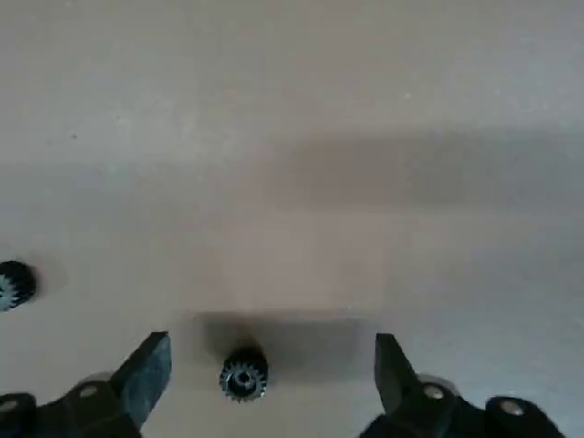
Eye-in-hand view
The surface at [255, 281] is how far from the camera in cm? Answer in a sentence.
It's 16.1 cm away.
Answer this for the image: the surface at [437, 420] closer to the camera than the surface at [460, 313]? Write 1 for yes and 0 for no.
1
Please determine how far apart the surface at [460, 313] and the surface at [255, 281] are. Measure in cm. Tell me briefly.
About 9.2 cm, straight-line.
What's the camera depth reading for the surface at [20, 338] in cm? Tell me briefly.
17.9 cm.
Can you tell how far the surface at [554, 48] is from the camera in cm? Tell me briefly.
Somewhere near 13.1 cm.
